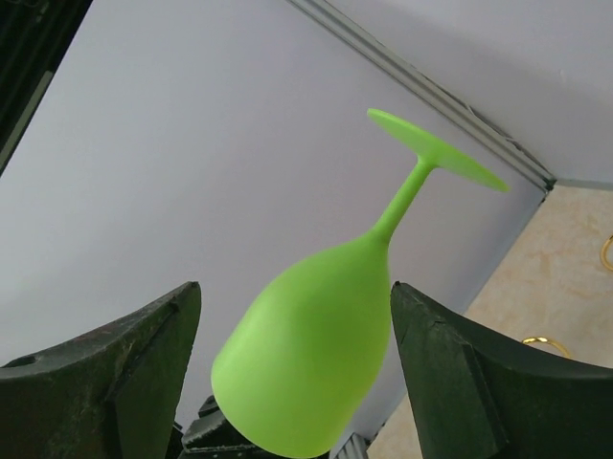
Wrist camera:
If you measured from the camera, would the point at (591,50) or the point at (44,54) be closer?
point at (591,50)

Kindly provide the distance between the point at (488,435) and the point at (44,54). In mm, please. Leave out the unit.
2979

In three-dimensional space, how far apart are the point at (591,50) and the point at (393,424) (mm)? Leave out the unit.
752

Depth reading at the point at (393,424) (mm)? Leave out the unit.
814

